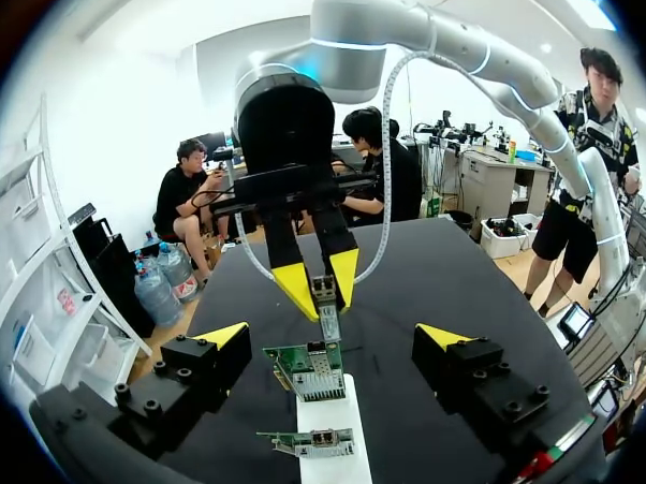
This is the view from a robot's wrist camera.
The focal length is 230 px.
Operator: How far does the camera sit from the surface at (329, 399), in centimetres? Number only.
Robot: 24.3
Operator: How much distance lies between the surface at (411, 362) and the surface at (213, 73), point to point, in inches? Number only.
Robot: 132.5
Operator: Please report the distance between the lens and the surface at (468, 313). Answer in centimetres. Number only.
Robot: 32.7
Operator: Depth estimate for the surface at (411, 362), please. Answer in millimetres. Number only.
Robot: 280
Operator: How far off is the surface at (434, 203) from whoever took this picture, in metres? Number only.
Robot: 1.897
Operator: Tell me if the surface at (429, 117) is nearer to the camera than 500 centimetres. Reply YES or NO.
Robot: YES
